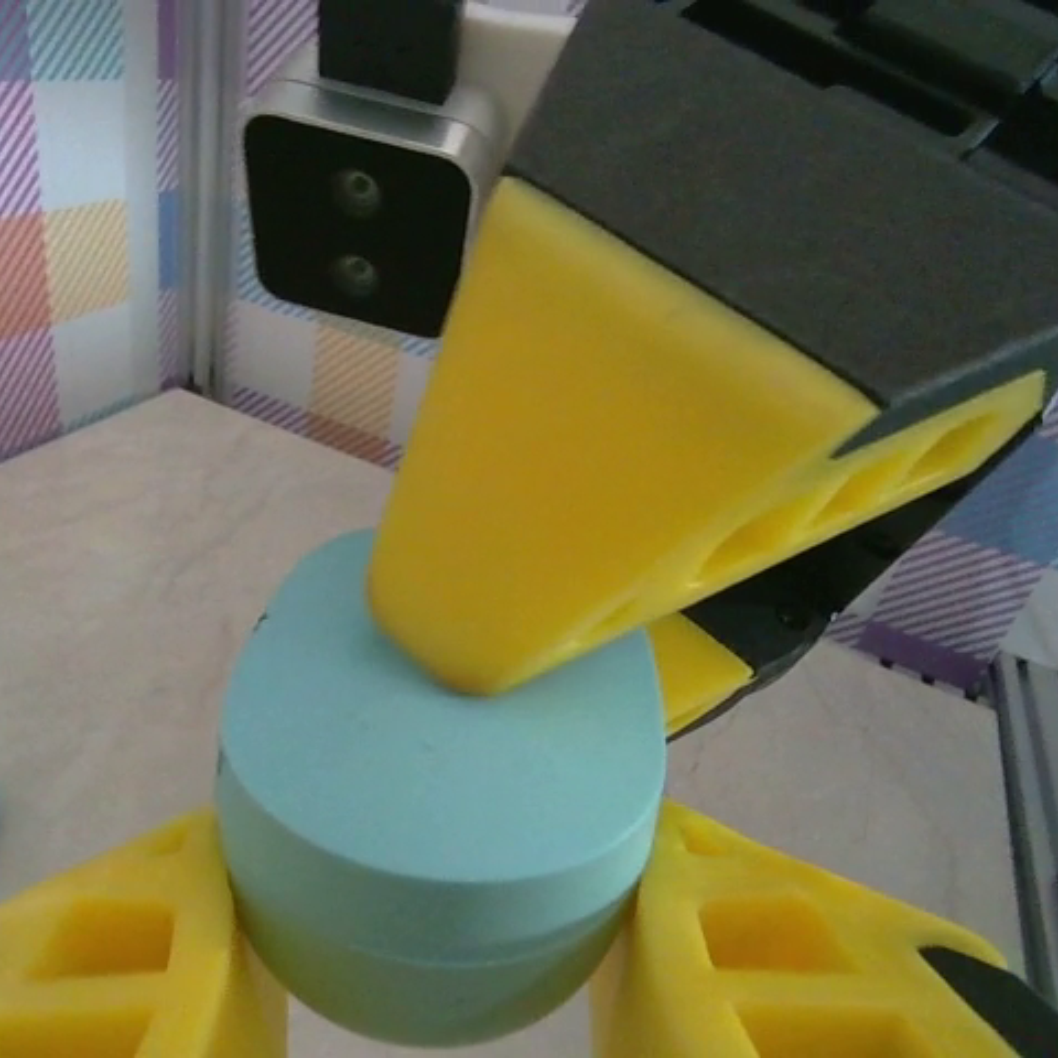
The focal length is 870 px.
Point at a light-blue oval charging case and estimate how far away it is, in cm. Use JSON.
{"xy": [435, 849], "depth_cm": 6.2}
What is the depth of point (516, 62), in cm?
13.1
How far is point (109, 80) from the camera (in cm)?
65.3
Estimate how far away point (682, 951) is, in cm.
6.1
